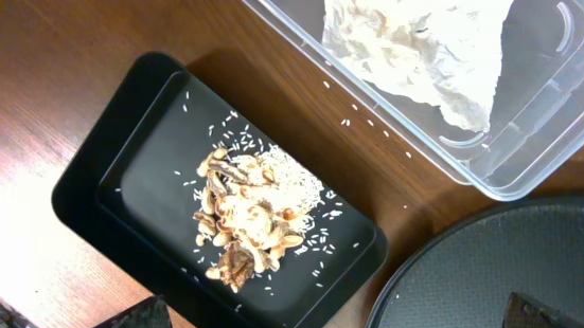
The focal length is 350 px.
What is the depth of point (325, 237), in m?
0.340
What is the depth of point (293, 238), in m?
0.339
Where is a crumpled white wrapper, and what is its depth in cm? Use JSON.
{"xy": [425, 53], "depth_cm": 27.1}
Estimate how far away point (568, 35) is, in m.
0.287
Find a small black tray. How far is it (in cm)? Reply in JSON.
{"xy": [126, 159], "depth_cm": 34.1}
